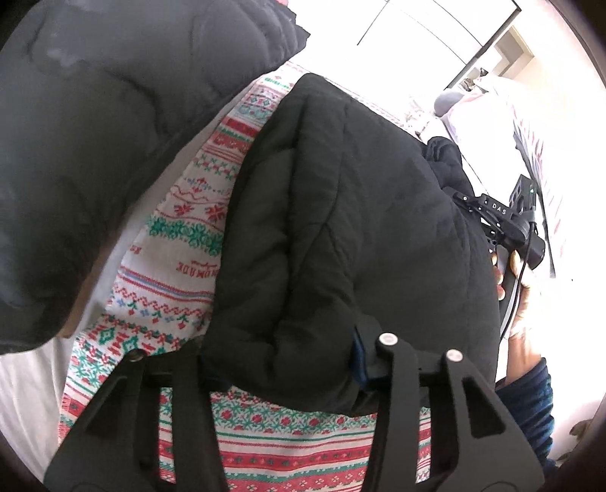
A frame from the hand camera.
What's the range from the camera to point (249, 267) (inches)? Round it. 5
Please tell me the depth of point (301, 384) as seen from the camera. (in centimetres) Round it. 8
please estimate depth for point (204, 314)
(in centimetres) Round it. 15
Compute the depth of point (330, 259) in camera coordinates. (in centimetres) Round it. 13
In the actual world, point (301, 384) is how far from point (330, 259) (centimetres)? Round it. 7
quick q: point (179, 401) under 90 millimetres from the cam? Yes.
